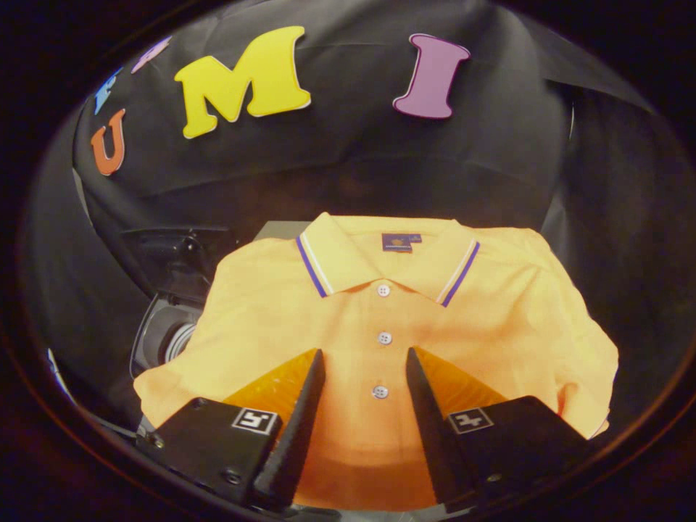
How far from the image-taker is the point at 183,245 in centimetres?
32.1

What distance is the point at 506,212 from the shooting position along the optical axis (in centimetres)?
54.1

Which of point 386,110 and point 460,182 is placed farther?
point 460,182

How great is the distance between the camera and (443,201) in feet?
2.01

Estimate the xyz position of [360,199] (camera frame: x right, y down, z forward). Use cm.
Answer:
(3.4, -20.1, 64.9)

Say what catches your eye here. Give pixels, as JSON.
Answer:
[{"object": "polo shirt", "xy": [370, 326]}, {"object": "small dark label", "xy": [402, 242]}, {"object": "square black-and-white coded marker", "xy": [254, 420]}]

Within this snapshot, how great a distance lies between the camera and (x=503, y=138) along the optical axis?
39.1 centimetres

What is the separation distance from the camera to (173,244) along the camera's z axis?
32.0cm

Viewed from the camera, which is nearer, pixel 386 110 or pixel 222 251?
pixel 222 251

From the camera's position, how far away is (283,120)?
1.453ft

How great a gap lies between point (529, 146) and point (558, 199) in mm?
168

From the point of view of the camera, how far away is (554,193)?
37.6 cm

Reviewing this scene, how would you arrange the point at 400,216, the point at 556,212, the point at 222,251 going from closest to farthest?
the point at 222,251 → the point at 556,212 → the point at 400,216

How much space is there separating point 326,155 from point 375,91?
226 mm

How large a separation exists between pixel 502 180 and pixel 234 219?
32.06 inches

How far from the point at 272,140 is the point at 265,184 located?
15.4 centimetres

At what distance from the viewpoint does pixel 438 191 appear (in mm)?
587

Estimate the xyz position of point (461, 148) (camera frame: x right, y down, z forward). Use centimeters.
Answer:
(27.4, -32.4, 46.7)
